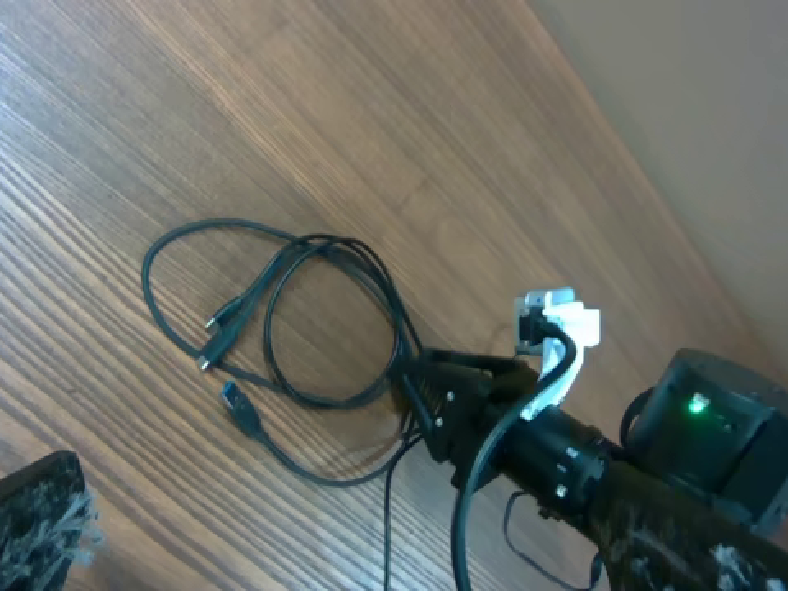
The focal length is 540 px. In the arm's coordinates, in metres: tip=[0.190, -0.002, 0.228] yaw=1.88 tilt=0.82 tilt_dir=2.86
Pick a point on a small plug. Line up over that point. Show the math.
Small plug: pixel (238, 404)
Where the gripper would land: (119, 425)
Gap right in the image: about 0.070 m
Gap up in the image: about 0.012 m
Image right, in the arm's axes = (cos(yaw), sin(yaw)) = (cos(1.88), sin(1.88)) = (-0.304, 0.953)
Image up, in the arm's axes = (-sin(yaw), cos(yaw)) = (-0.953, -0.304)
Move = gap right * image right + gap up * image up = 0.070 * (-0.304, 0.953) + 0.012 * (-0.953, -0.304) = (-0.033, 0.063) m
Goal = tip + move = (0.190, -0.002) + (-0.033, 0.063) = (0.157, 0.061) m
Length of the move = sqrt((-0.033)^2 + 0.063^2) = 0.071 m
Lined up before moving (within 0.02 m)? 0.071 >= 0.02, so no
